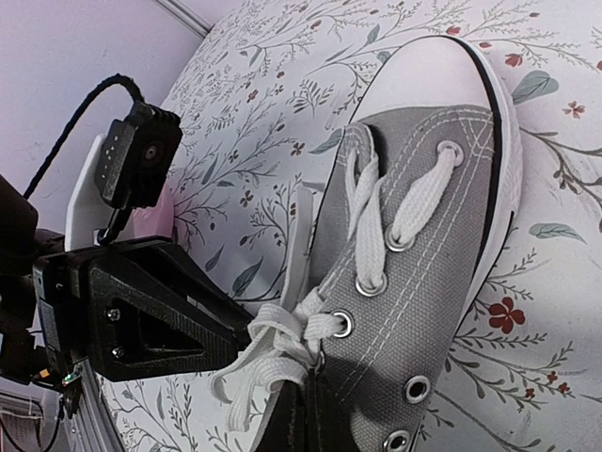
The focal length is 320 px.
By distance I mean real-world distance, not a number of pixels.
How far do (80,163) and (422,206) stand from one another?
713mm

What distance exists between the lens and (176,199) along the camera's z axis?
0.335 meters

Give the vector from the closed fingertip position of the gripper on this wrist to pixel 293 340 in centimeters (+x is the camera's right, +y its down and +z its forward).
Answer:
(-0.4, -1.5, 0.4)

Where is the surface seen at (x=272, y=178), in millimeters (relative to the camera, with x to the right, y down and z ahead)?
(-22, -33, 232)

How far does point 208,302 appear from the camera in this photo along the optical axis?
6.15 inches

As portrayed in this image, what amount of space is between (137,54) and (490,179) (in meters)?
0.779

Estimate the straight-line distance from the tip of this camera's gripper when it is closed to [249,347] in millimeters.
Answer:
26

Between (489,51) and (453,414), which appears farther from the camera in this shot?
(489,51)

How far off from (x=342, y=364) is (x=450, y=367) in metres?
0.054

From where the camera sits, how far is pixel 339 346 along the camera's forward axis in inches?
3.50

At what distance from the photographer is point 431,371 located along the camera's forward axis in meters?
0.079

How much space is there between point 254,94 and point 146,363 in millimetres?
273

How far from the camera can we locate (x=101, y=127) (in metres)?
0.588

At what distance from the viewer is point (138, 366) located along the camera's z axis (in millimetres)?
133

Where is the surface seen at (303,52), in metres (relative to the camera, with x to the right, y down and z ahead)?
(0.001, -0.170, 0.288)

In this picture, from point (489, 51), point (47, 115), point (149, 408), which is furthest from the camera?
point (47, 115)

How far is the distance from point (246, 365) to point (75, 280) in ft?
0.298

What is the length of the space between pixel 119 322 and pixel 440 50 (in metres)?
0.193

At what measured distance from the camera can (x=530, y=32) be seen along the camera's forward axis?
0.437ft

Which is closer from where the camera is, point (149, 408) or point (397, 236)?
point (397, 236)

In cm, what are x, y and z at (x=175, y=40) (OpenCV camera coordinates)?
(-31.4, -45.6, 66.3)

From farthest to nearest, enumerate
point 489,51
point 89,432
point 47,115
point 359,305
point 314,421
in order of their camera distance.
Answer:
point 47,115 > point 89,432 > point 489,51 > point 359,305 > point 314,421

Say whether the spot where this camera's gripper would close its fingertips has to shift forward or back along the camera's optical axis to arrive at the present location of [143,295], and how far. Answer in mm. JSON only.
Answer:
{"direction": "forward", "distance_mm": 33}

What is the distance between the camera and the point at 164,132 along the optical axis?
14.8cm

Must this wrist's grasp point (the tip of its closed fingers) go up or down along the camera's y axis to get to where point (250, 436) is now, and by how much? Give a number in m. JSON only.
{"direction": "down", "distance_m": 0.067}

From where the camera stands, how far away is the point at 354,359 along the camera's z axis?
0.085 metres

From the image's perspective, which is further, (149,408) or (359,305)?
(149,408)
